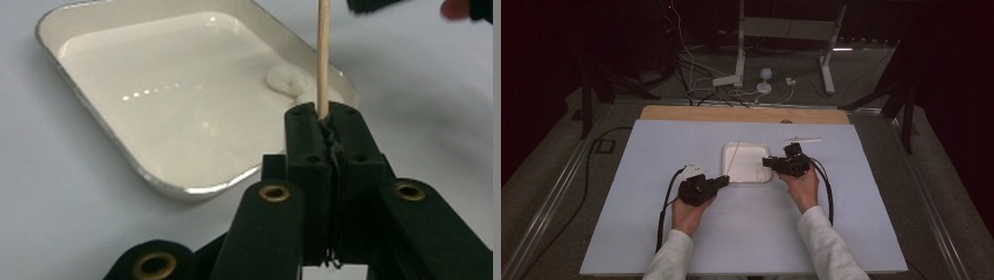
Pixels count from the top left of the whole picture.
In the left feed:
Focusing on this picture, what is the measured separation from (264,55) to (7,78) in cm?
15.5

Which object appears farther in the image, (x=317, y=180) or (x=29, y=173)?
(x=29, y=173)

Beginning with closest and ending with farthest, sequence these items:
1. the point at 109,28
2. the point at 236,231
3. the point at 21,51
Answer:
the point at 236,231 < the point at 21,51 < the point at 109,28

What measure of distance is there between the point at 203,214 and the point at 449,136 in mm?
193

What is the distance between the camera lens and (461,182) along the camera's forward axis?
229mm

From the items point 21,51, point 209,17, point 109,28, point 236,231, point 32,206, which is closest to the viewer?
point 236,231

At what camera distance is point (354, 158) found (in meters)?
0.079

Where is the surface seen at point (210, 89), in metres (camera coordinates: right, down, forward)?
(-0.021, -0.032, 0.230)

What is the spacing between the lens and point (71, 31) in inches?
8.92

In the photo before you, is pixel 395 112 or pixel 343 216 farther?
pixel 395 112

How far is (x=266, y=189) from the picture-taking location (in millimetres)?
74

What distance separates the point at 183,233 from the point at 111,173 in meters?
0.045

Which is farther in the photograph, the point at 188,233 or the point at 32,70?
the point at 32,70

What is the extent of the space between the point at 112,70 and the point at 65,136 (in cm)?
5.3

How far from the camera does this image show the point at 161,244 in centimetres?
6.5

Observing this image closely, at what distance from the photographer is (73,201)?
0.544ft

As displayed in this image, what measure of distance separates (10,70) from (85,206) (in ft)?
0.311

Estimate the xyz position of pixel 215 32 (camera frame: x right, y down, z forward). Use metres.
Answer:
(-0.022, -0.079, 0.271)

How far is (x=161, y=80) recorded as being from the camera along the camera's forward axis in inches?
8.87

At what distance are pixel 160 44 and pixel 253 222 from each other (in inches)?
8.10

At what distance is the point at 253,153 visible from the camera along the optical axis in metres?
0.204

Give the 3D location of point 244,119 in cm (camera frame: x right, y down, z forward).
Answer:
(-0.1, -1.2, 21.9)

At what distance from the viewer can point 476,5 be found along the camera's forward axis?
0.620 feet
